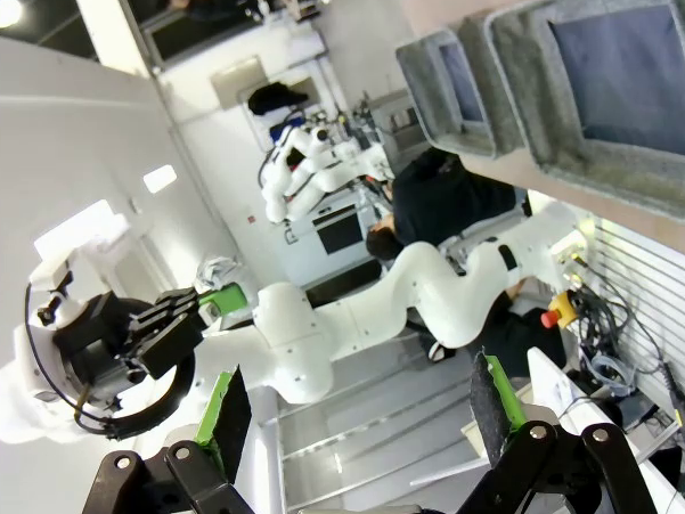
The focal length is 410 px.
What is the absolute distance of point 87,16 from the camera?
463.0cm

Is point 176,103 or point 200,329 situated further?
point 176,103

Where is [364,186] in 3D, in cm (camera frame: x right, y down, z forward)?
(15.7, -51.4, 300.0)

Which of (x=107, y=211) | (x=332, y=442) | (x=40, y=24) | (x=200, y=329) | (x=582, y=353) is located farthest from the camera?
(x=40, y=24)

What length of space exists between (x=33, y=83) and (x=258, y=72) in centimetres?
378.2

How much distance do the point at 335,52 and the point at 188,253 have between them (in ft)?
10.16

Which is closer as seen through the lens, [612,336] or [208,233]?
[612,336]

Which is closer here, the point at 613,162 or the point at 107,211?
the point at 613,162

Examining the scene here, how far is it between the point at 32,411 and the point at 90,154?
3.26 meters

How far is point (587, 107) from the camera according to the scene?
437mm

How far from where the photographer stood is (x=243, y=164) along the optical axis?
19.453ft

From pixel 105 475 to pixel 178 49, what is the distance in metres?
6.57

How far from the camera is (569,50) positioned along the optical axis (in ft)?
1.35

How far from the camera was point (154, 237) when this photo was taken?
3582 mm

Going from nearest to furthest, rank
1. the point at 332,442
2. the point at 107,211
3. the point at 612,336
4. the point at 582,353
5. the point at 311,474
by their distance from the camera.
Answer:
the point at 612,336 → the point at 582,353 → the point at 107,211 → the point at 311,474 → the point at 332,442

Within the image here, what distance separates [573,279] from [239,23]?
19.829ft

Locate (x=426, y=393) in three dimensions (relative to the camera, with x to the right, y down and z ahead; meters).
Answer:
(0.885, 1.435, 4.163)

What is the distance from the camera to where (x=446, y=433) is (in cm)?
364.4

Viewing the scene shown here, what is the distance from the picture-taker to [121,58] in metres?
4.95

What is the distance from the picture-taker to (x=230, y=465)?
0.11m

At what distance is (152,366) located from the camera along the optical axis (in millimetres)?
301

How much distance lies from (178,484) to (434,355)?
4.29 meters

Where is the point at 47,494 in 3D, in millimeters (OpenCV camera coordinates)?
(-1258, 995, 1228)
